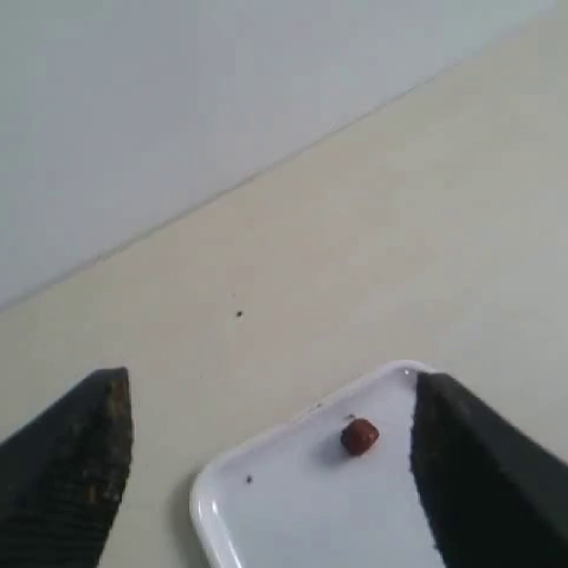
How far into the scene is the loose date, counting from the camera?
Estimated at 378 mm.
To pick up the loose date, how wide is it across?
24 mm wide.
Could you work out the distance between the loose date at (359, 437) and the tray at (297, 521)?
Close to 65 mm.
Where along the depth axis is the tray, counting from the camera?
It's about 370 mm away.
